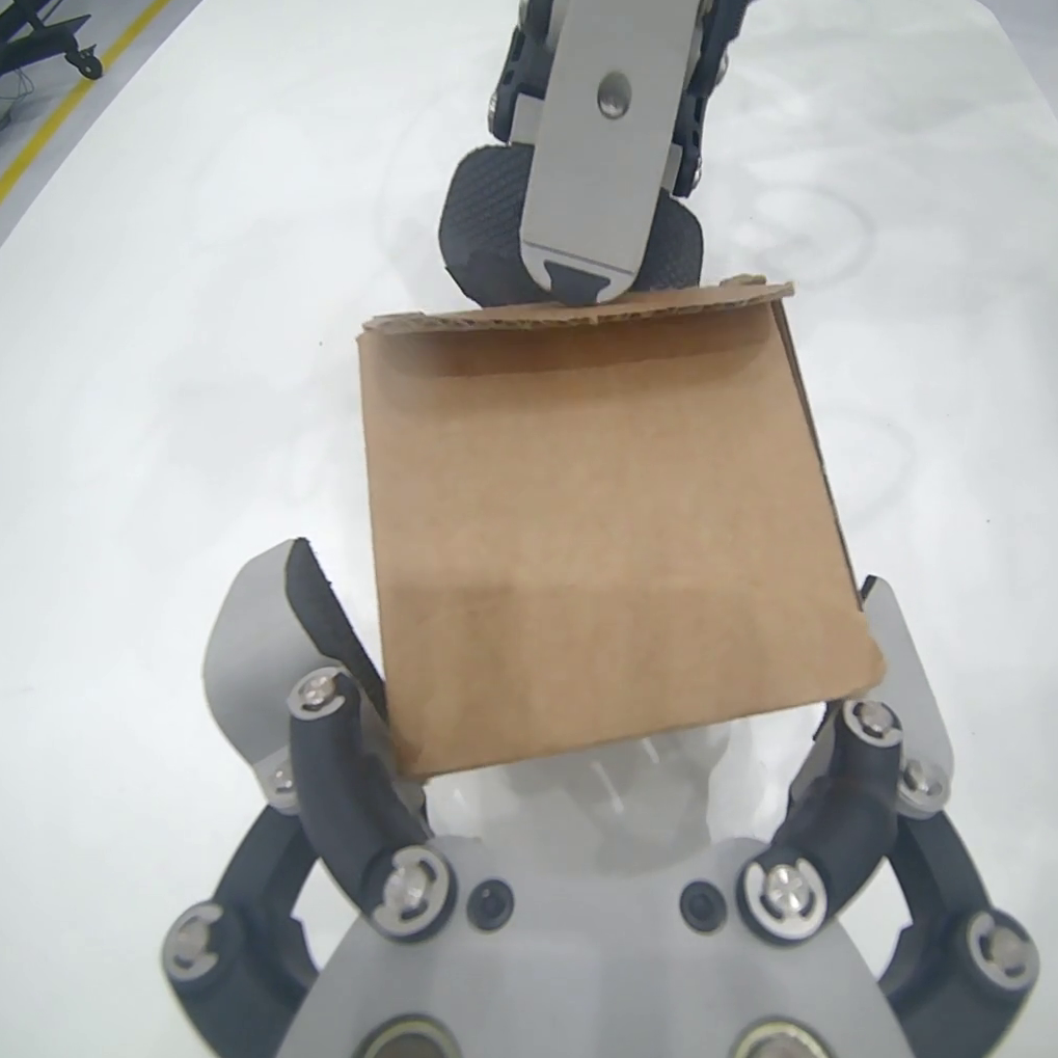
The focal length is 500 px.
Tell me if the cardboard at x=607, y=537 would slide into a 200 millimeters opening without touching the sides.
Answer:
Yes
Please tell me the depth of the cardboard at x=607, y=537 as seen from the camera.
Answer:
About 9 centimeters
